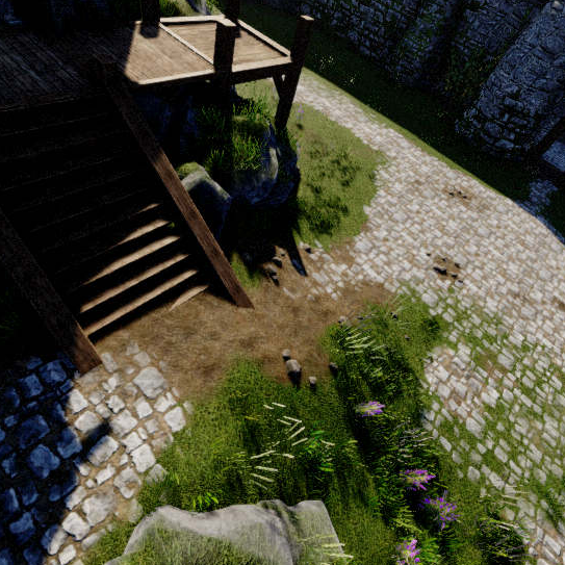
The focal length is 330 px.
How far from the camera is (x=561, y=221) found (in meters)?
17.4

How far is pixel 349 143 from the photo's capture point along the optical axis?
1602 cm

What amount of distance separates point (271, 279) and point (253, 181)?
2447mm

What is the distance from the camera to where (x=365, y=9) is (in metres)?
24.3

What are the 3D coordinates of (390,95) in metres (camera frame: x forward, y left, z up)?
(21.48, -6.90, 12.02)

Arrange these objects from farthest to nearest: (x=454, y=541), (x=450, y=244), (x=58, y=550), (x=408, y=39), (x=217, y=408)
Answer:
(x=408, y=39), (x=450, y=244), (x=454, y=541), (x=217, y=408), (x=58, y=550)

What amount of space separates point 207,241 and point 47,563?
5323mm

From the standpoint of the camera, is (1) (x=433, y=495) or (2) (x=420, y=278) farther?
(2) (x=420, y=278)

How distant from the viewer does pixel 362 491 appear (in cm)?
696

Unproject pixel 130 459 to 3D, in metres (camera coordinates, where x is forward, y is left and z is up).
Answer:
(4.78, 2.21, -2.56)

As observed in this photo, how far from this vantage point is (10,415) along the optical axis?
15.3 feet

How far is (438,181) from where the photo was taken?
16.0 metres

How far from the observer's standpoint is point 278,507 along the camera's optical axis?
5.37 m

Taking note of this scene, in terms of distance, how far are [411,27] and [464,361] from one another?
22.8m

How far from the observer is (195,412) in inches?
216

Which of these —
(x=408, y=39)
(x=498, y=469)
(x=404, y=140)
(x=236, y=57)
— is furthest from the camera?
(x=408, y=39)

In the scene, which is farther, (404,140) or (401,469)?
(404,140)

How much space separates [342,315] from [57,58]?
885 centimetres

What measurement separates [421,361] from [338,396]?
11.0 feet

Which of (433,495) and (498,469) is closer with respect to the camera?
(433,495)

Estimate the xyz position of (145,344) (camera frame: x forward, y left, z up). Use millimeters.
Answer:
(5835, 2443, -1105)

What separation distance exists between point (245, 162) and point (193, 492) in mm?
6886

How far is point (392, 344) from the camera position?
9.66 meters
